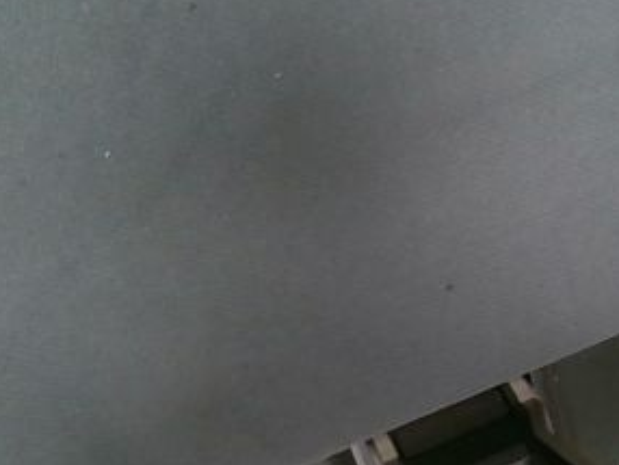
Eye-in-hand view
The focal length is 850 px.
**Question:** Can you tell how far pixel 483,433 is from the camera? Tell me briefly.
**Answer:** From the lens, pixel 483,433 is about 75 cm away.

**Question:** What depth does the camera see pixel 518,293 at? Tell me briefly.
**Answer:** Pixel 518,293 appears at a camera distance of 17 cm.

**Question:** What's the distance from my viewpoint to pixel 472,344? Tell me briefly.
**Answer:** Pixel 472,344 has a depth from the camera of 17 cm.

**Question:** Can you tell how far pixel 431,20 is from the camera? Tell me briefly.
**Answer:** Pixel 431,20 is at a depth of 15 cm.

